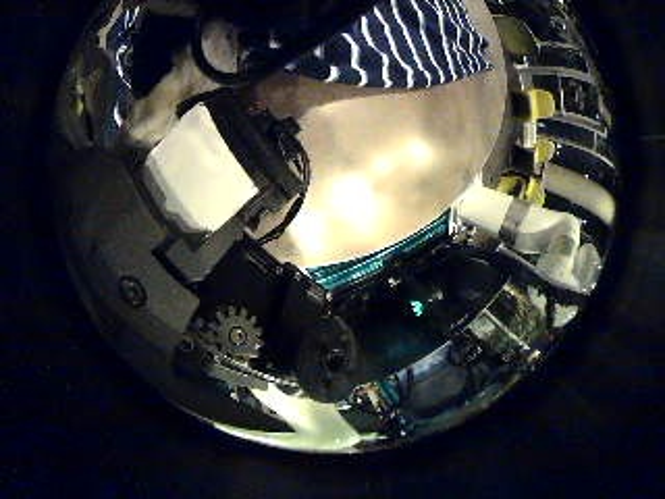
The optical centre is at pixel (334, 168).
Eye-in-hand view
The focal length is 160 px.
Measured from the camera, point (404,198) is 17.3 centimetres away.
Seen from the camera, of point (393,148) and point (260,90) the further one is point (393,148).
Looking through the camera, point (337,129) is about 13.8 centimetres away.
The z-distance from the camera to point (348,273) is 26.0 centimetres.
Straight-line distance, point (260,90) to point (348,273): 31.1 centimetres.
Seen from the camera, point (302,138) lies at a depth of 13.2 centimetres.
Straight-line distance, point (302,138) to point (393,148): 9.2 centimetres.
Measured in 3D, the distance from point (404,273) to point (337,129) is 29.5 centimetres.
